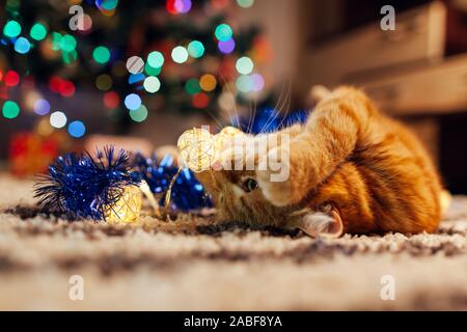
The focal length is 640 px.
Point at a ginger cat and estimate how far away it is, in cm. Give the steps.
Pixel: (336, 176)
Edge pixels: (203, 185), (434, 168)
Span in pixels = √((434 - 203)² + (185 - 168)²) = 232 px
True span ≈ 29.0 cm
Distance = focal length × true span / span in pixels = 640 × 29.0 / 232 = 80.0 cm
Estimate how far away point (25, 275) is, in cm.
58.1
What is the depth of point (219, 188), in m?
0.826
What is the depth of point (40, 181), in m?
0.824
